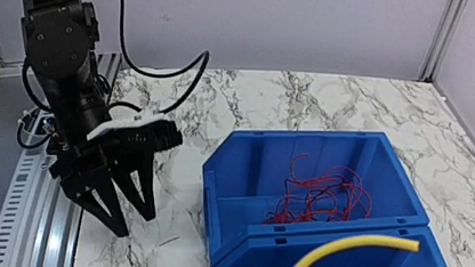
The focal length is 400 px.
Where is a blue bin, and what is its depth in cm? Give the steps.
Pixel: (247, 172)
Edge pixels: (204, 202), (400, 165)
Size in the image = sqrt((400 - 204)^2 + (202 - 165)^2) = 199 px
Actual size ≈ 24.2 cm
Depth = focal length * actual size / size in the image = 400 * 24.2 / 199 = 48.6 cm
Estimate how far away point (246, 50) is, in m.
0.82
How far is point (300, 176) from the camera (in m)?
0.53
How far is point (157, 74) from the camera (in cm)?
73.8
